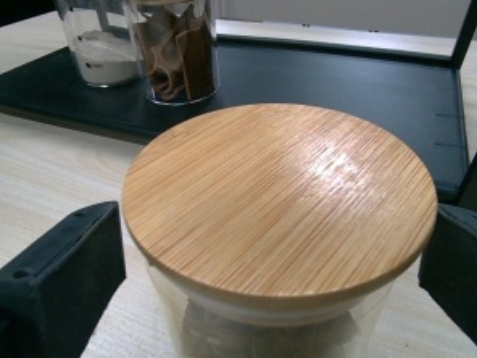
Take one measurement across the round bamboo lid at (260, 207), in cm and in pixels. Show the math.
Real span ≈ 6.2 cm
Edge pixels: (123, 207), (435, 207)
Apparent span = 435 - 123 = 312 px
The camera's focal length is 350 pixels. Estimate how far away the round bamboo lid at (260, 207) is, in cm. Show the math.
Distance from the camera = focal length · real span / apparent span = 350 · 6.2 / 312 = 7.0 cm
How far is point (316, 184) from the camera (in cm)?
7.4
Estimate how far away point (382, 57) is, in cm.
32.3
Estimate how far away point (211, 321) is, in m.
0.068
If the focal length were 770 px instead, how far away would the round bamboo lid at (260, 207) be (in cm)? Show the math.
Distance from the camera = focal length · real span / apparent span = 770 · 6.2 / 312 = 15.3 cm
